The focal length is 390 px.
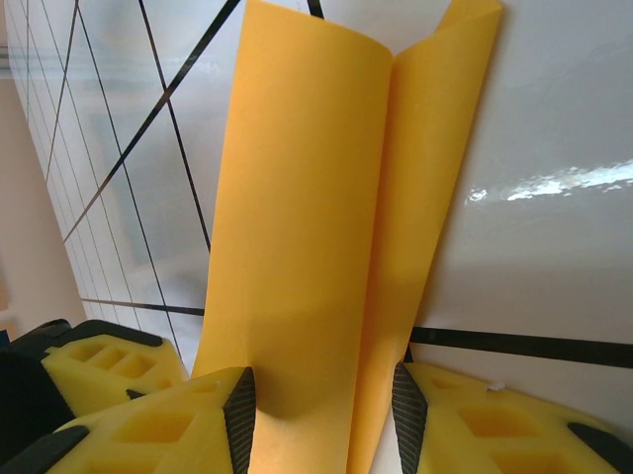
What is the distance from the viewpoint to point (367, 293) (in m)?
0.092

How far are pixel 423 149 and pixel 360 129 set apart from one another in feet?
0.043

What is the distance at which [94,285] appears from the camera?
490 millimetres

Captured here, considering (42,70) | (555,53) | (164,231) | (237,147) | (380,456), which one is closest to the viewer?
(555,53)

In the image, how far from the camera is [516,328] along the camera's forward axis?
7.1 cm

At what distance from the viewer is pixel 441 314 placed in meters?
0.084

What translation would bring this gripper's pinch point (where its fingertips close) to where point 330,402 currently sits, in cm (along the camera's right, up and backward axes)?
(0.2, -0.6, -0.3)

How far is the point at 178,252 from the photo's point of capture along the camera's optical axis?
20.6 cm

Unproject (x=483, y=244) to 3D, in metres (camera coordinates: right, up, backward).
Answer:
(0.031, -0.001, -0.072)

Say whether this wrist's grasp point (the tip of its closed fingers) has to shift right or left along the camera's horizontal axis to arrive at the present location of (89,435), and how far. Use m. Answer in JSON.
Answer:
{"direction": "left", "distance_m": 0.038}

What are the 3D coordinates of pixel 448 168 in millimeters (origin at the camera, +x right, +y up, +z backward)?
(24, 13, -72)

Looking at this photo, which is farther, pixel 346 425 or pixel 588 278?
pixel 346 425

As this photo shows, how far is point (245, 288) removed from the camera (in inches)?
3.77

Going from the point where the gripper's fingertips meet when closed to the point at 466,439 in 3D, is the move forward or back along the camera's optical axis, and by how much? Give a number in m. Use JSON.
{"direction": "back", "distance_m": 0.034}

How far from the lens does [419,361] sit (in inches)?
3.62

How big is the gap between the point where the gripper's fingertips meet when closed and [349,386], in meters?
0.007

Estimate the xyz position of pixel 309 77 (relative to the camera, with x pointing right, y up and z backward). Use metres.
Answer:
(-0.001, 0.032, -0.076)

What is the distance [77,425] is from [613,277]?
8.8 cm

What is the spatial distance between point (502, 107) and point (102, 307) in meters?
0.524

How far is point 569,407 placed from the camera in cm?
6.6

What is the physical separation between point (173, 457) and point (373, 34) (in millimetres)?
84

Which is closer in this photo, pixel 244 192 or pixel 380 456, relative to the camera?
pixel 244 192

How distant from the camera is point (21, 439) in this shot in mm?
141

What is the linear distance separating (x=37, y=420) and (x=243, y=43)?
0.154 metres

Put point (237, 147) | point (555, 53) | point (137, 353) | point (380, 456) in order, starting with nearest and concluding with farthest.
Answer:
point (555, 53) → point (237, 147) → point (380, 456) → point (137, 353)

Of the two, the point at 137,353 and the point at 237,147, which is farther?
the point at 137,353

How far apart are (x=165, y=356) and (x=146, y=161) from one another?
0.119 m
